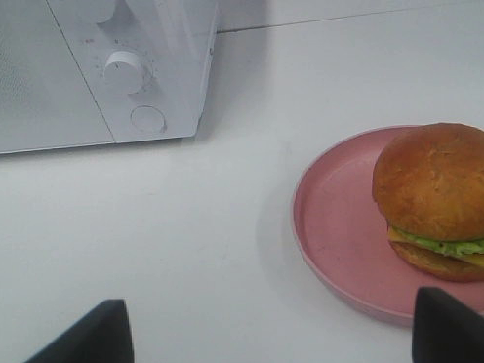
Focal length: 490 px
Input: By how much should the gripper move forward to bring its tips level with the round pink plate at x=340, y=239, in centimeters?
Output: 28.3
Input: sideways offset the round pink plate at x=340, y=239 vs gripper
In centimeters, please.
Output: 7.4 right
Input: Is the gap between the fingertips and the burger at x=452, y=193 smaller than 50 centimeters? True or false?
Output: True.
